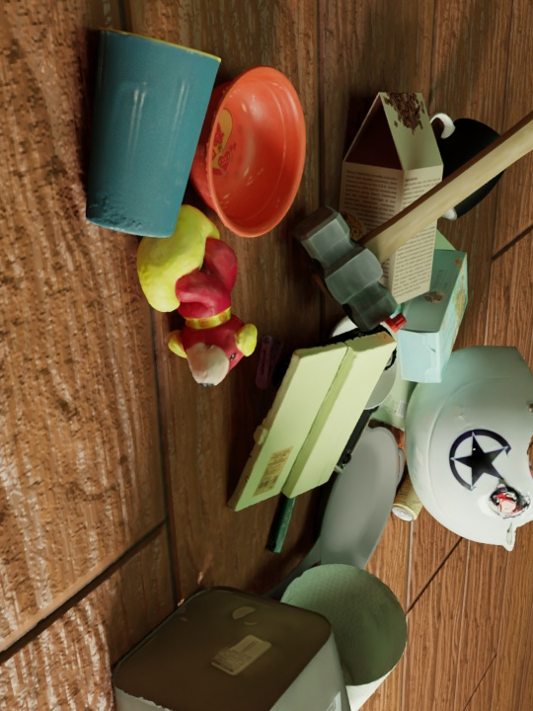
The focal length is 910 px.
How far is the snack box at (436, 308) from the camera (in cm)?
106.7
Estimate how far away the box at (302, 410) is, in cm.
85.8
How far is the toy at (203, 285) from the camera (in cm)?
70.0
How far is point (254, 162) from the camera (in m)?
0.684
